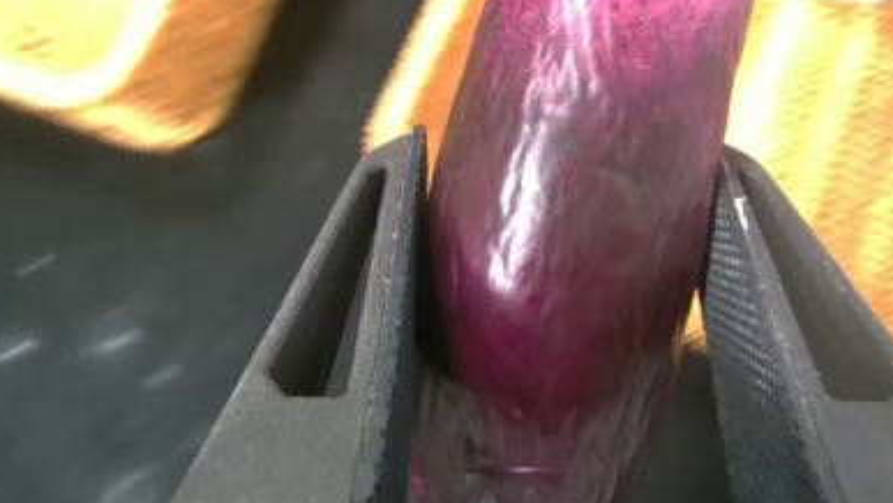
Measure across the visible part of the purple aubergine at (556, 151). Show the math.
True span ~ 4.0 cm
Edge pixels: (447, 131), (714, 181)
Span in the image = sqrt((714 - 447)**2 + (181 - 131)**2) = 272 px
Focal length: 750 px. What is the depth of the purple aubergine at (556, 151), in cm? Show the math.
Depth = focal length * true span / span in the image = 750 * 4.0 / 272 = 11.0 cm
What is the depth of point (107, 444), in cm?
29.9
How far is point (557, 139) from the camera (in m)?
0.101
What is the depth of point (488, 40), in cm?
11.1
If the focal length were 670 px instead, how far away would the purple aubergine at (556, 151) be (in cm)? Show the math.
Depth = focal length * true span / span in the image = 670 * 4.0 / 272 = 9.9 cm
